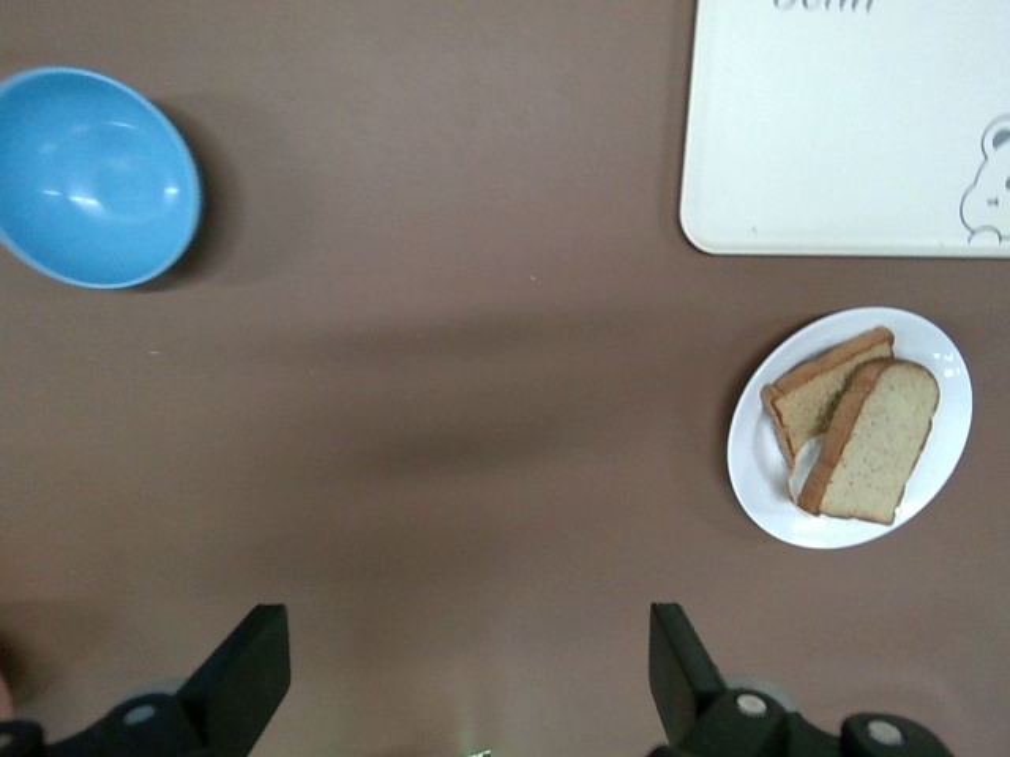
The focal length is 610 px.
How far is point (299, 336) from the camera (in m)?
0.486
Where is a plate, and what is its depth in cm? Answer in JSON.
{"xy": [758, 491], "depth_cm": 53.5}
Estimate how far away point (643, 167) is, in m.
0.473
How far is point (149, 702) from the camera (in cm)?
10.4
